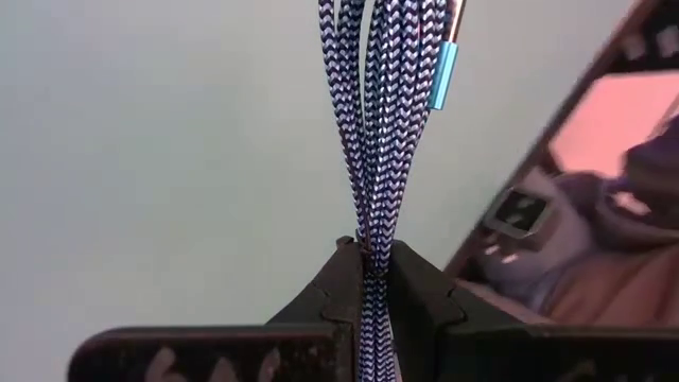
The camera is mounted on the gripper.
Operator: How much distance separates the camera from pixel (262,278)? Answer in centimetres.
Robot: The camera is 25.2 centimetres from pixel (262,278).
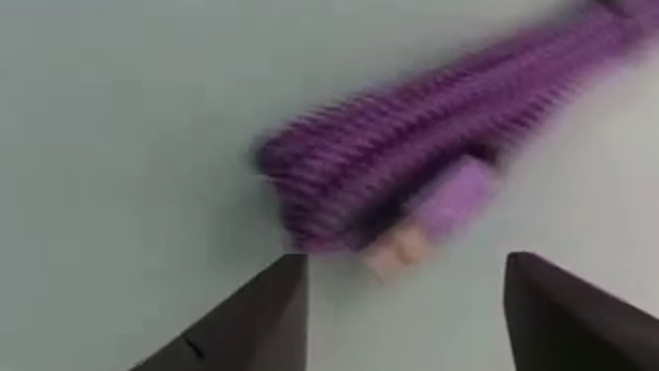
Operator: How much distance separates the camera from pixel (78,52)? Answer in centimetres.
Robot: The camera is 11.8 centimetres from pixel (78,52).
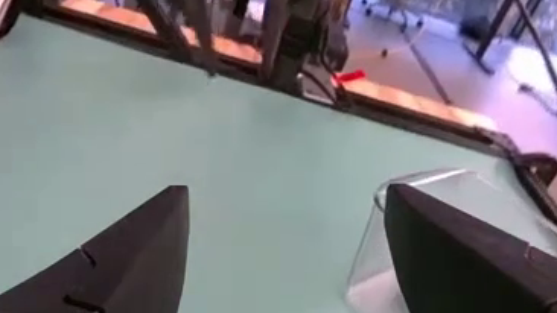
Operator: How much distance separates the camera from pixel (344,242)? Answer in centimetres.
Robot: The camera is 47.2 centimetres from pixel (344,242).
